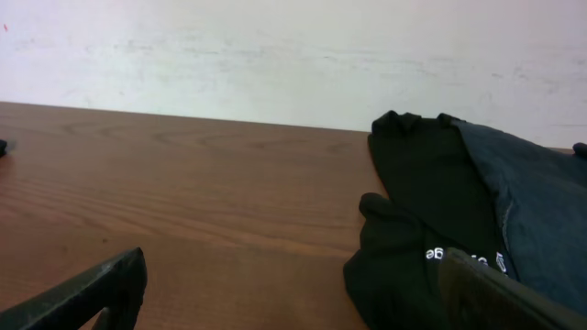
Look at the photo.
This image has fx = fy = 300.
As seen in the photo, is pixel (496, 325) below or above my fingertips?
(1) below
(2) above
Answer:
(1) below
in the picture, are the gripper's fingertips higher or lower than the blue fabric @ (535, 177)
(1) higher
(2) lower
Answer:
(2) lower
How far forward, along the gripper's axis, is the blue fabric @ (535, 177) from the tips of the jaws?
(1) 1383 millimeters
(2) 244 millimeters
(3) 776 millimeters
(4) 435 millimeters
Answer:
(2) 244 millimeters
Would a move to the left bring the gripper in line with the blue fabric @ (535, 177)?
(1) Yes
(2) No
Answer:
(2) No
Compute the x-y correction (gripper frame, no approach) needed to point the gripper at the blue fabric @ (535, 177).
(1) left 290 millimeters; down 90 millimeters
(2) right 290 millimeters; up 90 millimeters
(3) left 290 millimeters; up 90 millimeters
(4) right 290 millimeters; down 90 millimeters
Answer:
(4) right 290 millimeters; down 90 millimeters
